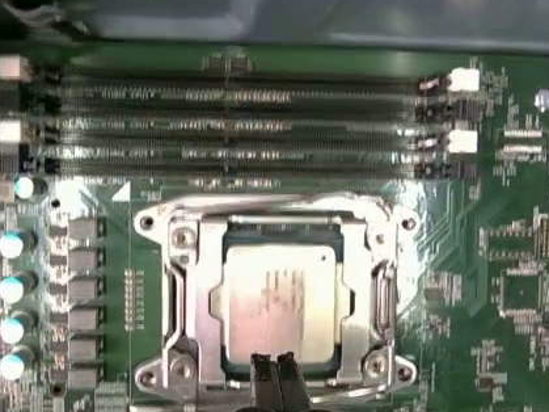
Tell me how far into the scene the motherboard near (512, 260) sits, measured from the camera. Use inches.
8.0 inches, roughly.
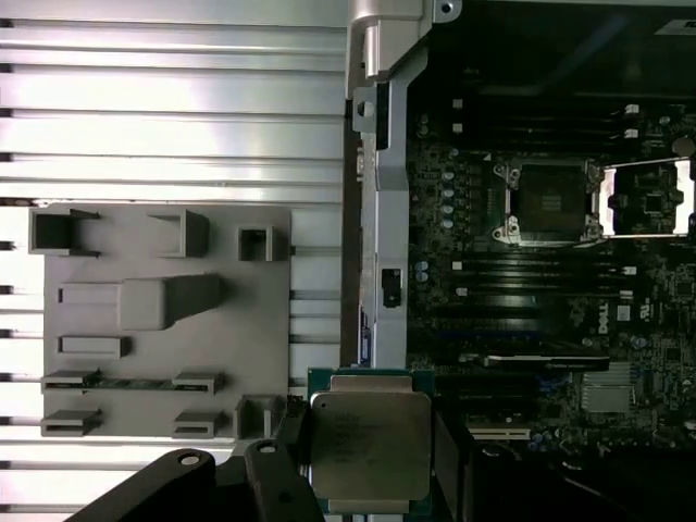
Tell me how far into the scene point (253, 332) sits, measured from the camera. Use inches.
15.0 inches, roughly.
